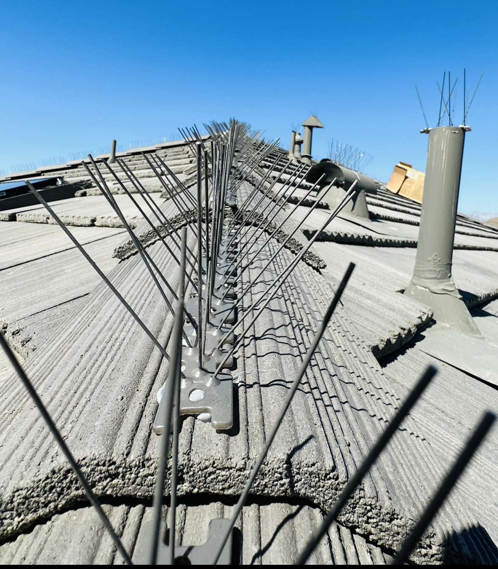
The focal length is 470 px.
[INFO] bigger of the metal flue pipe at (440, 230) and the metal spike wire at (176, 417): metal flue pipe
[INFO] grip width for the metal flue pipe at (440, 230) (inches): 2.4
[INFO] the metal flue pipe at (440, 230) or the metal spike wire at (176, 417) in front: metal spike wire
